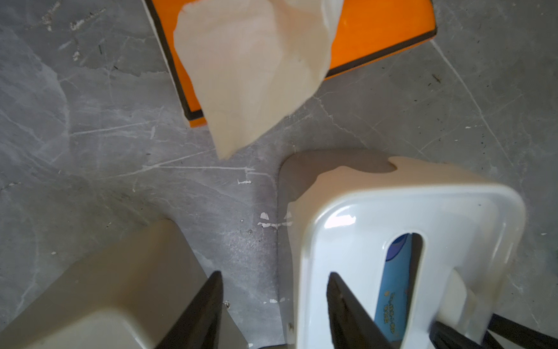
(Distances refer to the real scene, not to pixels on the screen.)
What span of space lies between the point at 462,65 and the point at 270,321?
322mm

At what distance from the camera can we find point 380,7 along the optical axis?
0.112 meters

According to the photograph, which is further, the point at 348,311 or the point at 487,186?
the point at 487,186

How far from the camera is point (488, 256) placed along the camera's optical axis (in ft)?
0.457

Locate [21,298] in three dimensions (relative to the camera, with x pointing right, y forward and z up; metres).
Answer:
(-0.241, 0.196, -0.108)

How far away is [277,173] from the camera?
208 millimetres

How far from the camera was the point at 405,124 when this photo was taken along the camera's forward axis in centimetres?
21.9

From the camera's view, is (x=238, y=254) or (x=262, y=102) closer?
(x=262, y=102)

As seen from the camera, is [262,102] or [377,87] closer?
[262,102]

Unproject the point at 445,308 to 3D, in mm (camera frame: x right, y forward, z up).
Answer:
(114, 155, -86)

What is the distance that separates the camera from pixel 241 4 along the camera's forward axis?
87mm

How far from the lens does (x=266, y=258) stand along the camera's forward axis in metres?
0.229

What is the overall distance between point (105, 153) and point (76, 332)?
12.3 cm

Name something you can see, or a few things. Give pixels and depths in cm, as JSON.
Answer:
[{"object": "orange box", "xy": [378, 20], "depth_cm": 11.4}]

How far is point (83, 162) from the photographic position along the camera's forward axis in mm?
177

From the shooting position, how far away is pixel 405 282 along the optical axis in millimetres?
152

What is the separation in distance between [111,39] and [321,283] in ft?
0.744

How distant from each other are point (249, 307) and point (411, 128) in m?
0.246
